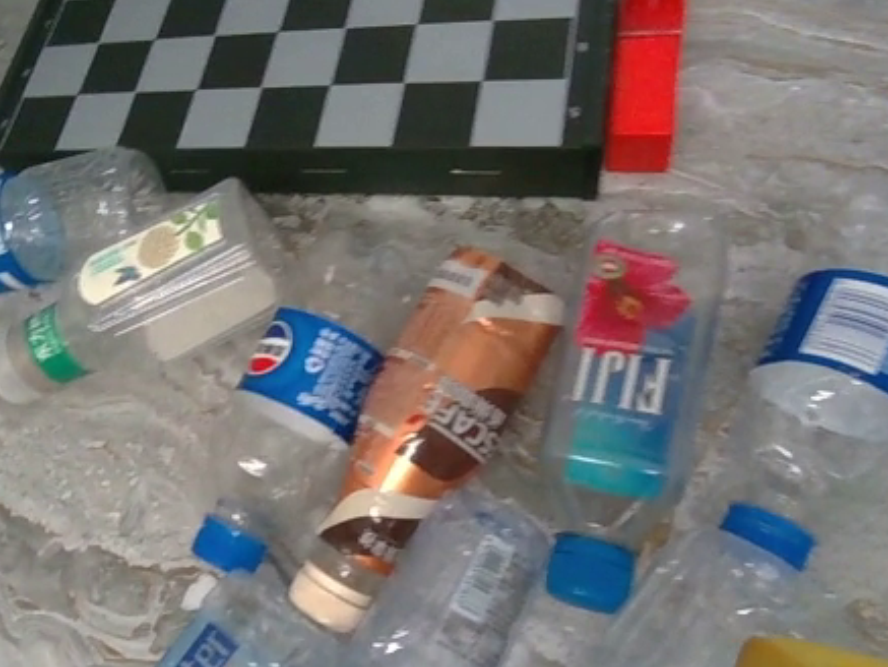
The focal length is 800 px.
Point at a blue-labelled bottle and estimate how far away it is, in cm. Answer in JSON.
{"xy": [643, 320], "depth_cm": 30.5}
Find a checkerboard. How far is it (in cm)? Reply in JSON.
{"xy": [413, 45], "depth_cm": 41.1}
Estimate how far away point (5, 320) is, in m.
0.465
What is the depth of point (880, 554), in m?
0.300
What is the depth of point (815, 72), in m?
0.389
